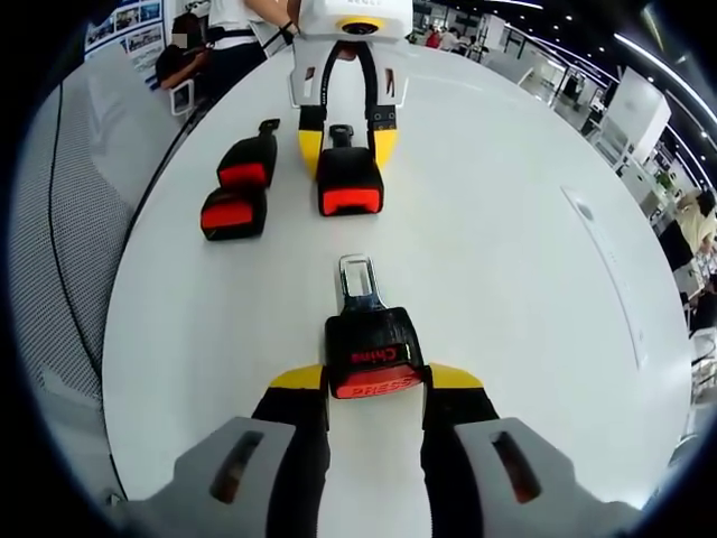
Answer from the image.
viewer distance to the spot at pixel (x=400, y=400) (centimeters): 12.2
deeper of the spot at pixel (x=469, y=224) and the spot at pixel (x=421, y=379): spot at pixel (x=469, y=224)
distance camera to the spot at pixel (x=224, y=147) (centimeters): 24.0
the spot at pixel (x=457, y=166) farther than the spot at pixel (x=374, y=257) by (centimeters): 7.7
